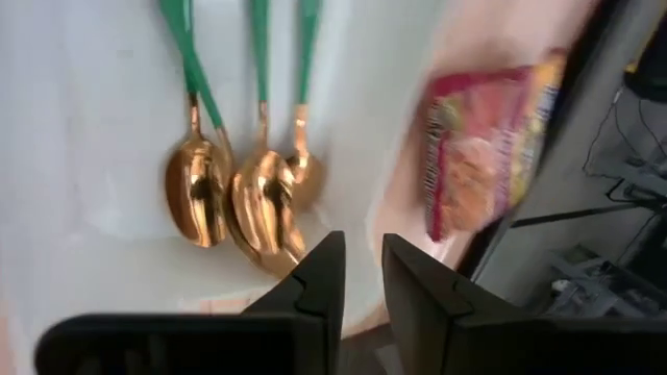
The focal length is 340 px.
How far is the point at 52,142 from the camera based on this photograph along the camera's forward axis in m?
0.142

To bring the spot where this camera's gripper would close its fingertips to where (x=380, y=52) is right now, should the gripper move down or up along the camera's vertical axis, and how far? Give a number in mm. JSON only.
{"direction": "up", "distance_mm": 83}

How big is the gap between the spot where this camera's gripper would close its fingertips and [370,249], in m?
0.072

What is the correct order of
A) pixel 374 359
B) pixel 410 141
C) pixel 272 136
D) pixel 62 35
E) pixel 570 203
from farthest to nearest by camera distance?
1. pixel 570 203
2. pixel 374 359
3. pixel 410 141
4. pixel 272 136
5. pixel 62 35

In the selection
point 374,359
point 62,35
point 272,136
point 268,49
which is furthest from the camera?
point 374,359

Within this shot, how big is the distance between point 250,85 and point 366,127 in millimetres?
61

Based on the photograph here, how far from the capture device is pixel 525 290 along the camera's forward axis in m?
3.299

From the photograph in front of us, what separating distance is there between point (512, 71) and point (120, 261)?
0.837ft

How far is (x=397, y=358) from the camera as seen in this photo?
0.338 meters

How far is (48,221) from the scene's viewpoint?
15.8cm

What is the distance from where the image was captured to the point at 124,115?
148 mm

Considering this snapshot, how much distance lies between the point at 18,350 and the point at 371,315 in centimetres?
27.1

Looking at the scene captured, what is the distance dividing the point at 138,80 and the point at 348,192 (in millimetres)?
113

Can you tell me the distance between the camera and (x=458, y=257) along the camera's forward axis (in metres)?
0.374

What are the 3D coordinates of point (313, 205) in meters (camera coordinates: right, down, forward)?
(-0.013, 0.010, 0.207)

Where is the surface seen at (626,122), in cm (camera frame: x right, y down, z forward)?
(212.4, -48.3, 243.6)

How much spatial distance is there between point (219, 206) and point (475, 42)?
0.642 ft

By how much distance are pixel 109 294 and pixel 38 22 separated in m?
0.107

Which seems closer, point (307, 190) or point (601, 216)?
point (307, 190)

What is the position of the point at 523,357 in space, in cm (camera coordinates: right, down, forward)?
(2.3, 2.0, 4.0)

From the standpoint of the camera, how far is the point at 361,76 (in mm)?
170

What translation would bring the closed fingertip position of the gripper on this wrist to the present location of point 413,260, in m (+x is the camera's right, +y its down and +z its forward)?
(0.009, -0.001, -0.027)

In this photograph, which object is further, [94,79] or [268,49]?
[268,49]

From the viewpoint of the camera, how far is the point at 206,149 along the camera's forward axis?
0.538ft

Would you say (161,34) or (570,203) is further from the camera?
(570,203)

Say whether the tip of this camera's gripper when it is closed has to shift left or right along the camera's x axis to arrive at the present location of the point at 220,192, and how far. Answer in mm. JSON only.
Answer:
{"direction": "left", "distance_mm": 66}

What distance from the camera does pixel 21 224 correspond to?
0.153m
